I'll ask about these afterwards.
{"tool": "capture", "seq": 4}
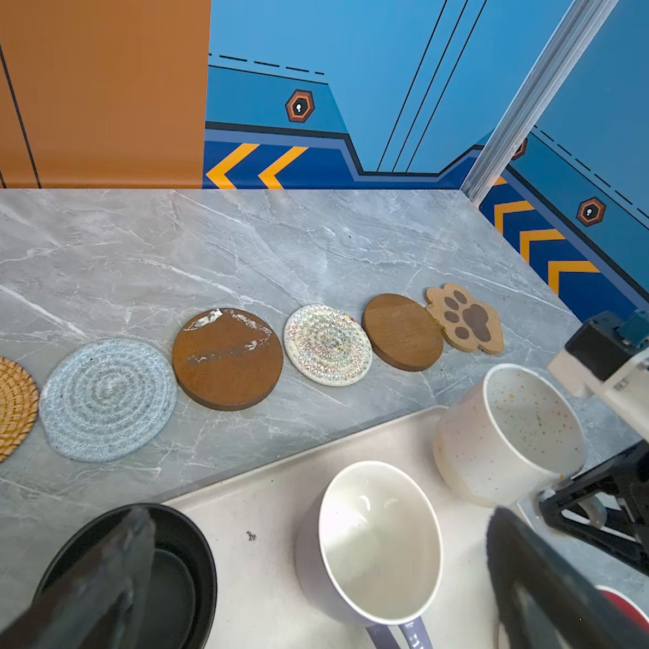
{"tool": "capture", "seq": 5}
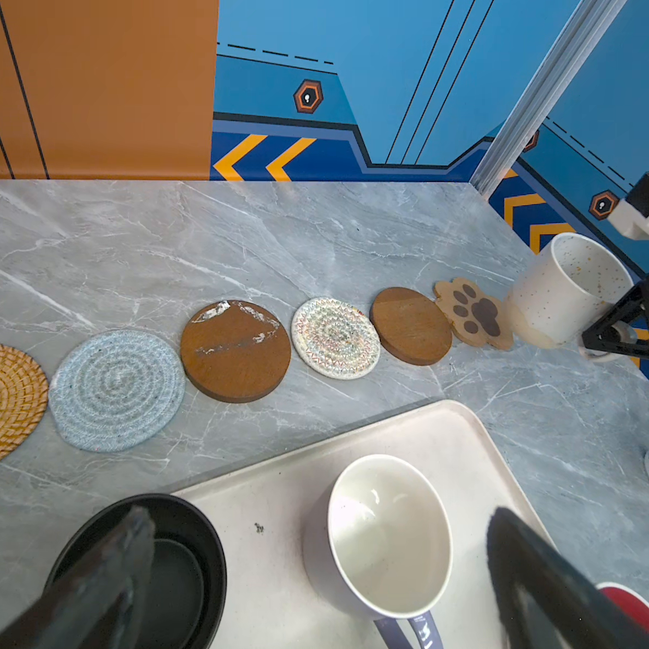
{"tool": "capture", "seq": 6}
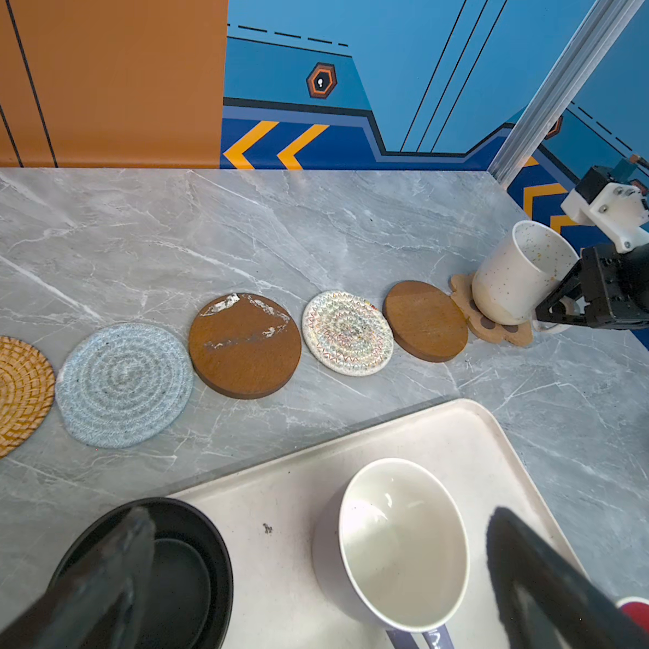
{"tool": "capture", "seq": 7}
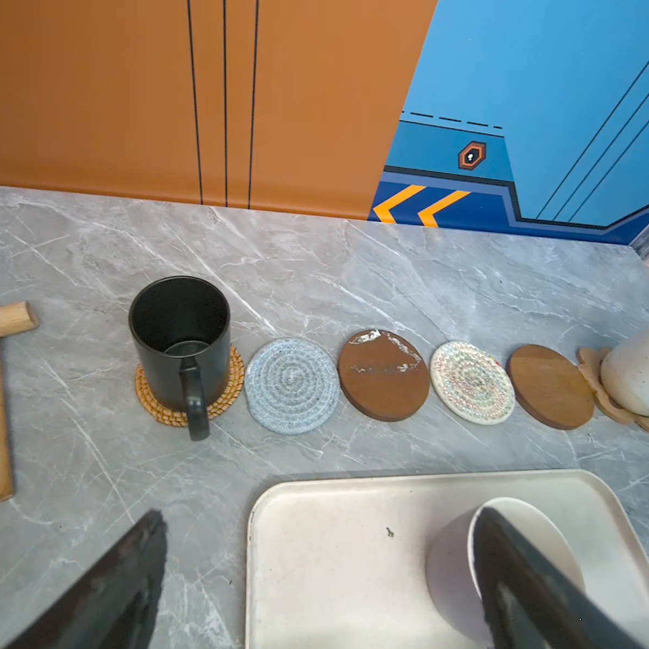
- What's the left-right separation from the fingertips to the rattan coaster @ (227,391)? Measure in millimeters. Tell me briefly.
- Probably 94 mm to the left.
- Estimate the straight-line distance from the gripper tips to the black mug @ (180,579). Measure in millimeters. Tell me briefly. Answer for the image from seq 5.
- 221 mm, roughly.
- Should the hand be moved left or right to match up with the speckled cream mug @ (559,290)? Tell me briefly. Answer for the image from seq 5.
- Right!
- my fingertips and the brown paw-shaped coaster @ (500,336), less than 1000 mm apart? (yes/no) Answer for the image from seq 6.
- yes
